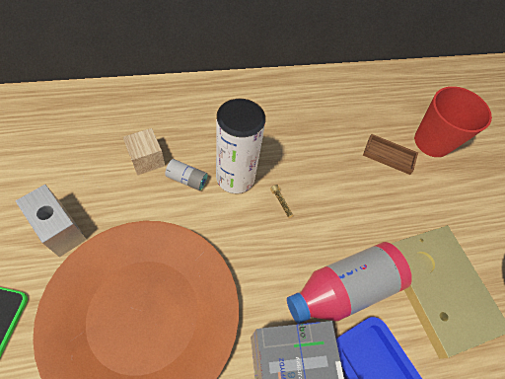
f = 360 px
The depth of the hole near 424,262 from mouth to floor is 5 millimeters.
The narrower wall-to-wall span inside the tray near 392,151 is 31 millimeters.
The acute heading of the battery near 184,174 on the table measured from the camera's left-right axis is 23°.
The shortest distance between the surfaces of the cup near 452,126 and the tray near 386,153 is 15 millimeters.
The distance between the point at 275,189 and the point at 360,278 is 161 millimeters.
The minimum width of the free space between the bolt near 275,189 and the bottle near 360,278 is 81 millimeters.
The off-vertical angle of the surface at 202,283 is 69°.
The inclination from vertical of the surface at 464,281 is 90°.
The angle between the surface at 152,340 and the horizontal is 0°.
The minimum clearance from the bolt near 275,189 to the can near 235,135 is 24 millimeters.
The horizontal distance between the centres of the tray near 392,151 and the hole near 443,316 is 233 millimeters.
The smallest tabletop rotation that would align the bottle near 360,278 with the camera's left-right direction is 23°.
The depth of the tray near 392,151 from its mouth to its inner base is 8 millimeters.
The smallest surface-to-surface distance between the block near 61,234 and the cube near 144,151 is 96 millimeters.
